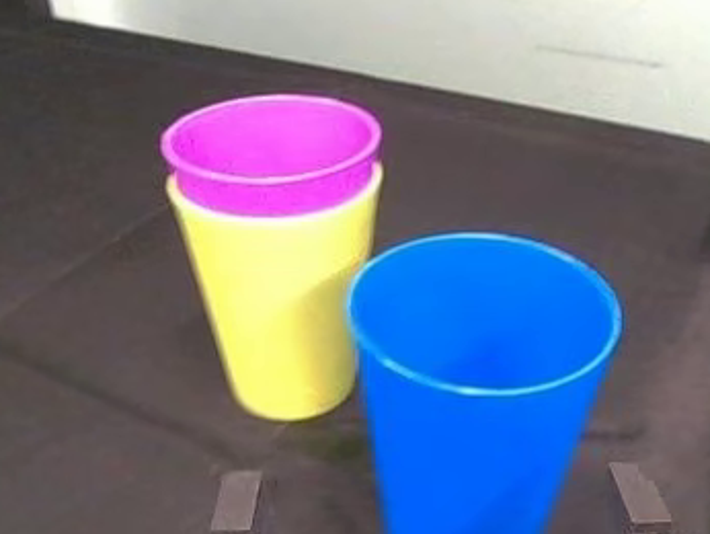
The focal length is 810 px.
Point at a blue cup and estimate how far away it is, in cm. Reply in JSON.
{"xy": [487, 335], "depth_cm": 22.7}
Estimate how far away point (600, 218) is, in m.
0.39
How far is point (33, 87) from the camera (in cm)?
53.8
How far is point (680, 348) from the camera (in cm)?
30.9
